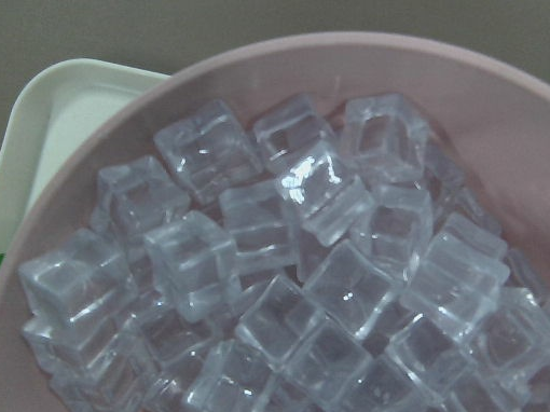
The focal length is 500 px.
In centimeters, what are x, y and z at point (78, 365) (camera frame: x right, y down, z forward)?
(-5.8, 4.7, 15.0)

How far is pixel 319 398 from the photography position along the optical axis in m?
0.16

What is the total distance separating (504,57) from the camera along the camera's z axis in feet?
0.73

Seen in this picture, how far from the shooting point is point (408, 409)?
154 mm

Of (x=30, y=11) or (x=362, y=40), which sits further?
(x=30, y=11)

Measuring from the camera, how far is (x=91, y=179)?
14.7 centimetres

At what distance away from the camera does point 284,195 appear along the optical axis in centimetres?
16.2

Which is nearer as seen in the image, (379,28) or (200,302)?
(200,302)

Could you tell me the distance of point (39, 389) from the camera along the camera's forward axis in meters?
0.15

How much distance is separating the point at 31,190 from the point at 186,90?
0.15 m

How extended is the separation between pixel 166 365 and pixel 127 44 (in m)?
0.16

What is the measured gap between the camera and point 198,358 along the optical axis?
164mm

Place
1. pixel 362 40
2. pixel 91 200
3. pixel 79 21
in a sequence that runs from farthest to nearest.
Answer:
pixel 79 21
pixel 91 200
pixel 362 40

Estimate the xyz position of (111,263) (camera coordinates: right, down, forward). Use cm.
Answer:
(-5.0, 1.8, 15.8)

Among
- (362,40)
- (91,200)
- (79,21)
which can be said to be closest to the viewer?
(362,40)

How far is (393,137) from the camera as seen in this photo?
163mm

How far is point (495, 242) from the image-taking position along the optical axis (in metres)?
0.17

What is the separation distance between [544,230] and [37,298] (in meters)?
0.16

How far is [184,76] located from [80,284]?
0.07m

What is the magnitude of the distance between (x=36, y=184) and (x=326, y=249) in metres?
0.16

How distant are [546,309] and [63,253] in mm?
149

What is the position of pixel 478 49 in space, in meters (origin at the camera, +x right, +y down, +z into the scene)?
(0.092, -0.071, 0.223)

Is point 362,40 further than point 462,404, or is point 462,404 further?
point 462,404
